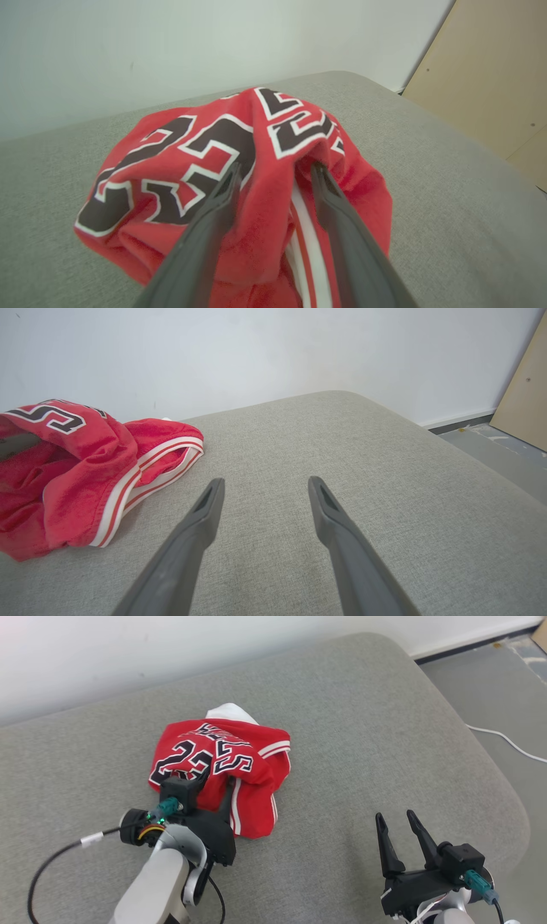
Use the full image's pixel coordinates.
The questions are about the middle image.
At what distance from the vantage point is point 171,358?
49.9 centimetres

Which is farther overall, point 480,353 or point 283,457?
point 480,353

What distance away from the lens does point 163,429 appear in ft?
0.90

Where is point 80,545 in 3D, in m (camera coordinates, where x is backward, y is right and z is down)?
(-0.171, -0.167, 0.058)

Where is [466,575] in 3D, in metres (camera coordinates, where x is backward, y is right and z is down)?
(-0.149, 0.144, 0.073)

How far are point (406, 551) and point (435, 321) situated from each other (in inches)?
30.18

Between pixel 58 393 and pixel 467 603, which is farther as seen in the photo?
pixel 58 393

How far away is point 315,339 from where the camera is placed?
551 millimetres

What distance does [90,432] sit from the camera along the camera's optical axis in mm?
191

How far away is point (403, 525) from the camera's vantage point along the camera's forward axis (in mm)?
185

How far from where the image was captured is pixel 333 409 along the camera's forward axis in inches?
15.13

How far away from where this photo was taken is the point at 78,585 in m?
0.17

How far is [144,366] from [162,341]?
0.252 feet

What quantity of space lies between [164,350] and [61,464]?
413mm

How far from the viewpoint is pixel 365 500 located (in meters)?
0.21

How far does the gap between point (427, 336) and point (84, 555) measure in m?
0.92

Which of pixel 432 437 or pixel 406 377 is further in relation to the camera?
pixel 406 377
